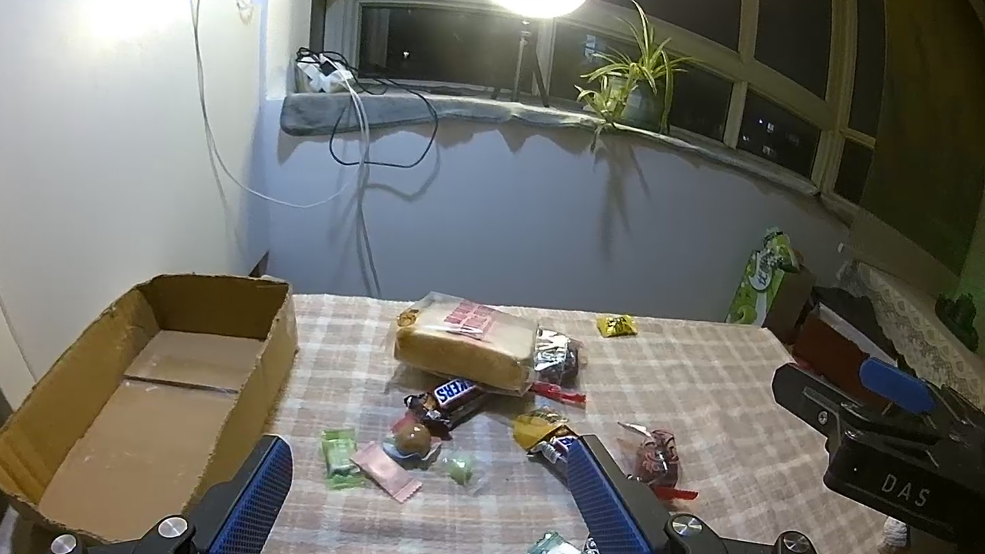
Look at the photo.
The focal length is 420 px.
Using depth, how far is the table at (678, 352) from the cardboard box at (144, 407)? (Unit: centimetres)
Approximately 52.0 centimetres.

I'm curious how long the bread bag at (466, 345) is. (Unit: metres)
My estimate is 0.107 metres.

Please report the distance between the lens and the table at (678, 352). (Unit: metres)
0.407 metres.

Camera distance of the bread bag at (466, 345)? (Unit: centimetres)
31.5 centimetres from the camera.

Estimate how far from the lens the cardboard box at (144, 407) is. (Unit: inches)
11.0 inches or so.

